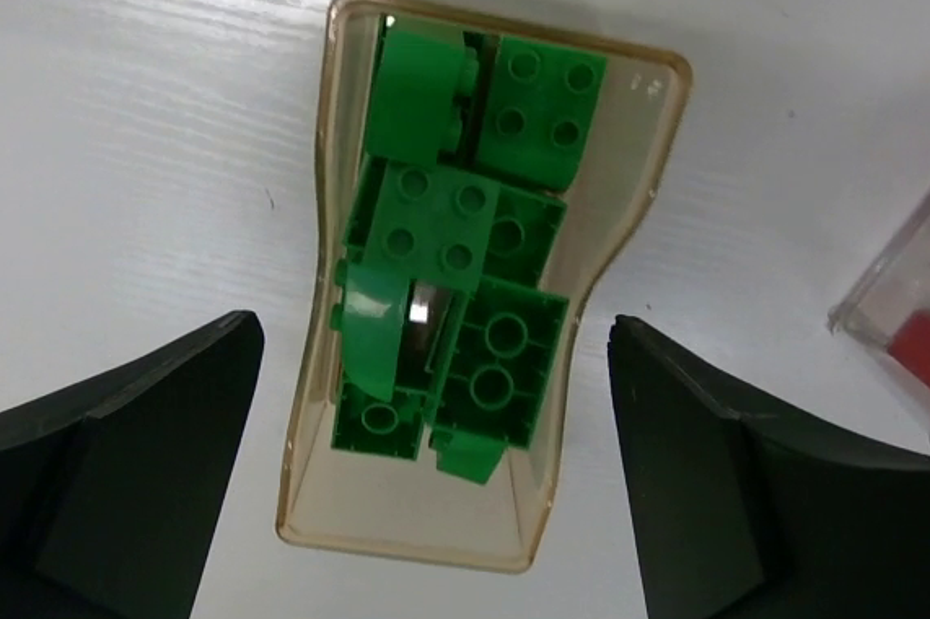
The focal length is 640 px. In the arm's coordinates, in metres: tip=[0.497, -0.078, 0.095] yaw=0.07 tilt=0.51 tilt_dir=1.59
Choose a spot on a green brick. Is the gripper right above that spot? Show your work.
Green brick: pixel (526, 220)
Where the gripper would land: (425, 269)
Gap right in the picture ≈ 0.031 m
Gap up in the picture ≈ 0.010 m
Picture right, in the arm's axes = (cos(yaw), sin(yaw)) = (cos(0.07), sin(0.07)) = (0.998, 0.070)
Picture up, in the arm's axes = (-sin(yaw), cos(yaw)) = (-0.070, 0.998)
Move = gap right × picture right + gap up × picture up = 0.031 × (0.998, 0.070) + 0.010 × (-0.070, 0.998) = (0.030, 0.012) m
Goal = tip + move = (0.497, -0.078) + (0.030, 0.012) = (0.527, -0.066) m
Length of the move = √(0.030² + 0.012²) = 0.032 m
Lined up (within 0.02 m)? 0.032 ≥ 0.02, so no
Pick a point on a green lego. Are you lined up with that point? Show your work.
Green lego: pixel (541, 98)
Where the gripper would land: (425, 269)
Gap right in the picture ≈ 0.033 m
Gap up in the picture ≈ 0.046 m
Picture right, in the arm's axes = (cos(yaw), sin(yaw)) = (cos(0.07), sin(0.07)) = (0.998, 0.070)
Picture up, in the arm's axes = (-sin(yaw), cos(yaw)) = (-0.070, 0.998)
Move = gap right × picture right + gap up × picture up = 0.033 × (0.998, 0.070) + 0.046 × (-0.070, 0.998) = (0.030, 0.048) m
Goal = tip + move = (0.497, -0.078) + (0.030, 0.048) = (0.527, -0.030) m
Length of the move = √(0.030² + 0.048²) = 0.057 m
Lined up (within 0.02 m)? 0.057 ≥ 0.02, so no
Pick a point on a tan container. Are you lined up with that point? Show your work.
Tan container: pixel (364, 522)
Where the gripper would land: (425, 269)
Gap right in the picture ≈ -0.021 m
Gap up in the picture ≈ -0.083 m
Picture right, in the arm's axes = (cos(yaw), sin(yaw)) = (cos(0.07), sin(0.07)) = (0.998, 0.070)
Picture up, in the arm's axes = (-sin(yaw), cos(yaw)) = (-0.070, 0.998)
Move = gap right × picture right + gap up × picture up = -0.021 × (0.998, 0.070) + (-0.083) × (-0.070, 0.998) = (-0.015, -0.084) m
Goal = tip + move = (0.497, -0.078) + (-0.015, -0.084) = (0.482, -0.162) m
Length of the move = √((-0.015)² + (-0.084)²) = 0.085 m
Lined up (within 0.02 m)? 0.085 ≥ 0.02, so no
